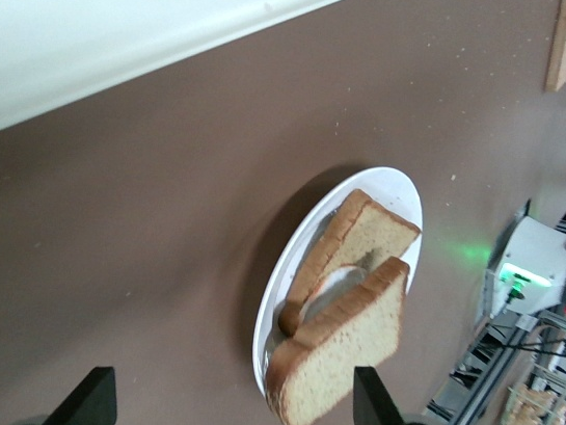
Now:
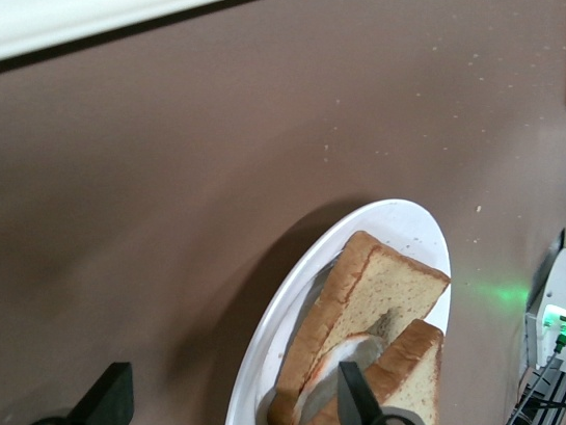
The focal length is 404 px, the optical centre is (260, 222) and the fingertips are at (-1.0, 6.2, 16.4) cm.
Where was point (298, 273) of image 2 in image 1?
[311, 218]
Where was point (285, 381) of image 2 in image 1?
[293, 295]
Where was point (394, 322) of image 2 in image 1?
[375, 259]
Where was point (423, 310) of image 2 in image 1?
[397, 252]
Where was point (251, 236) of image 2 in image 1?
[279, 188]
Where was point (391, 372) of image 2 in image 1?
[370, 290]
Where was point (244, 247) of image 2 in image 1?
[273, 196]
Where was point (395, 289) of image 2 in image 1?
[378, 234]
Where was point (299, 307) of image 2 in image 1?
[308, 242]
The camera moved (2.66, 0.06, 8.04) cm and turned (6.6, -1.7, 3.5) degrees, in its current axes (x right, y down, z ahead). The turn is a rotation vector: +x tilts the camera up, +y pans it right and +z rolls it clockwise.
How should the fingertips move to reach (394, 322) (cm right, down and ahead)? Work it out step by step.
In image 1: (375, 259)
Lens distortion: small
Corrected for the turn = (375, 259) rotated by (-6.6, 1.7, -3.5) degrees = (394, 299)
Shift in y = 299 - 322 = -23 px
Pixels from centre = 299 - 222 = 77 px
Depth = (focal length * move down - pixels from centre * move ahead) / shift = (404 * 0.06 - 77 * 8.04) / (-23) = (24.24 - 619.08) / (-23) = -594.84 / (-23) = 25.9 cm
Right of the camera = (x - centre x) * depth / focal length = (394 - 260) * 25.9 / 404 = 8.6 cm
Down from the camera = (y - centre y) * depth / focal length = (322 - 222) * 25.9 / 404 = 6.4 cm
Offset = (right, down, depth) - fingertips = (8.6, 6.4, 25.9) - (-1.0, 6.2, 16.4) = (9.6, 0.2, 9.5) cm
Between the fingers? no
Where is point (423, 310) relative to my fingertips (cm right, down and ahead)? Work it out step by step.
In image 1: (397, 252)
Lens distortion: small
Corrected for the turn = (397, 252) rotated by (-6.6, 1.7, -3.5) degrees = (416, 291)
Shift in y = 291 - 310 = -19 px
Pixels from centre = 291 - 222 = 69 px
Depth = (focal length * move down - pixels from centre * move ahead) / shift = (404 * 0.06 - 69 * 8.04) / (-19) = (24.24 - 554.76) / (-19) = -530.52 / (-19) = 27.9 cm
Right of the camera = (x - centre x) * depth / focal length = (423 - 260) * 27.9 / 404 = 11.3 cm
Down from the camera = (y - centre y) * depth / focal length = (310 - 222) * 27.9 / 404 = 6.1 cm
Offset = (right, down, depth) - fingertips = (11.3, 6.1, 27.9) - (-1.0, 6.2, 16.4) = (12.3, -0.1, 11.5) cm
Between the fingers? no
